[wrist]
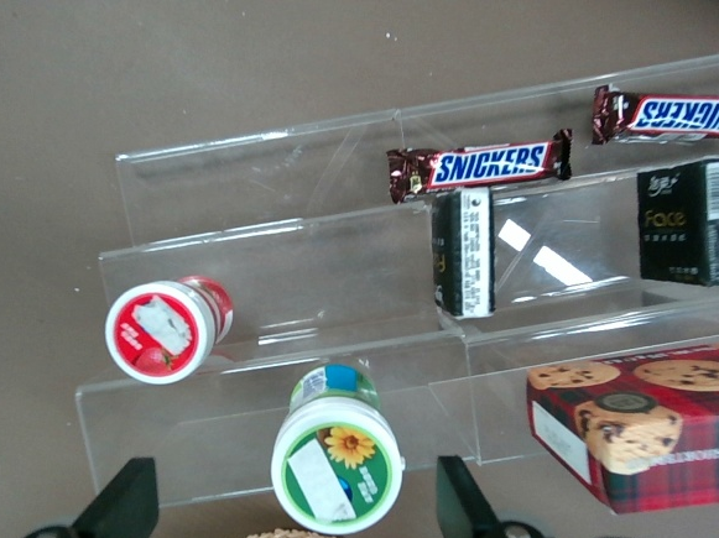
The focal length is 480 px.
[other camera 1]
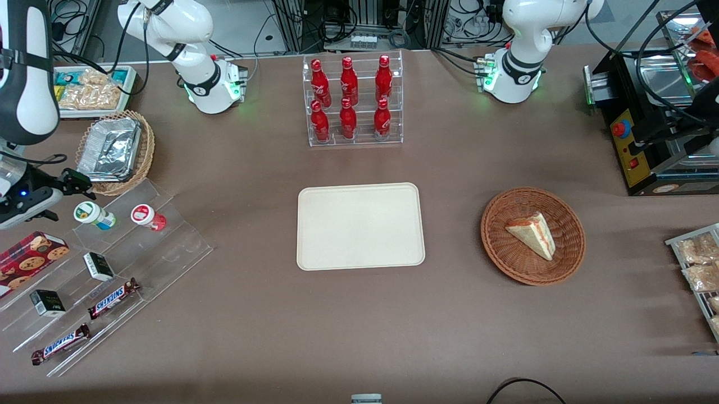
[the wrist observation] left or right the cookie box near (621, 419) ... Right.
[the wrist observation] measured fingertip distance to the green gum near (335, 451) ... 4.1 cm.
